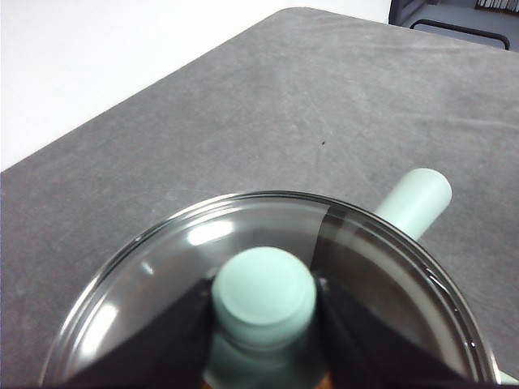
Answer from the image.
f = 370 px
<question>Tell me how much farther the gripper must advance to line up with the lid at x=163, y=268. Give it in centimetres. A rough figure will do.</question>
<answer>4 cm</answer>
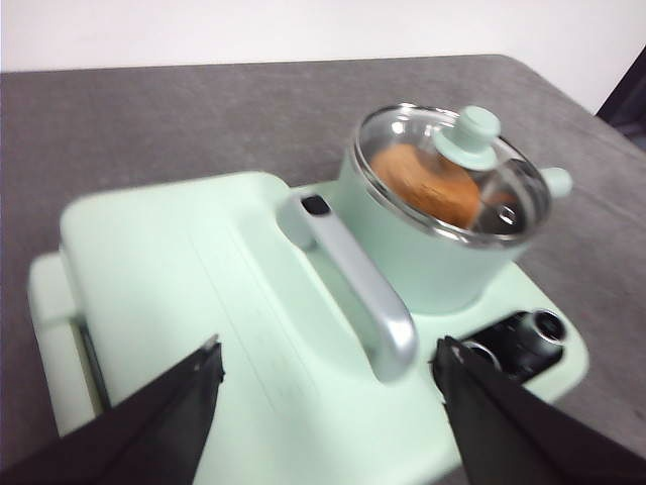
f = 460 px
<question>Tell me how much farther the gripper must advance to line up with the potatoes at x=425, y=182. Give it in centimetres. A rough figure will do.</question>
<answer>23 cm</answer>
